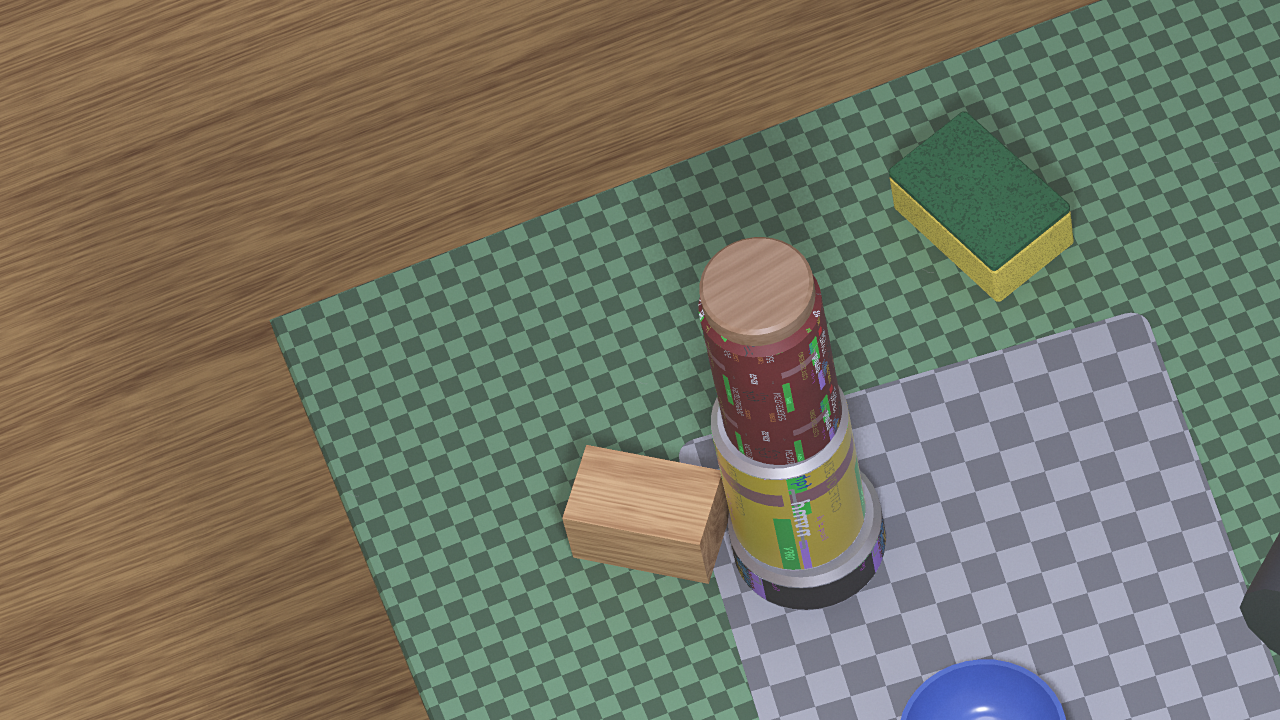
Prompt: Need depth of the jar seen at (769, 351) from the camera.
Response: 9.5 ft

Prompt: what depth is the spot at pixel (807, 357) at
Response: 9.5 ft

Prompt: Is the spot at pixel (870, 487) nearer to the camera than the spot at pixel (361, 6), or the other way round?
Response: the spot at pixel (870, 487)

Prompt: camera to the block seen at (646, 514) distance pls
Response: 10.2 ft

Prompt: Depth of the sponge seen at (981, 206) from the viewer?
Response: 10.4 ft

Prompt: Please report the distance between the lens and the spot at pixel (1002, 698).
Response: 10.0 ft

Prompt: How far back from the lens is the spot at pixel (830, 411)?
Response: 9.7 ft

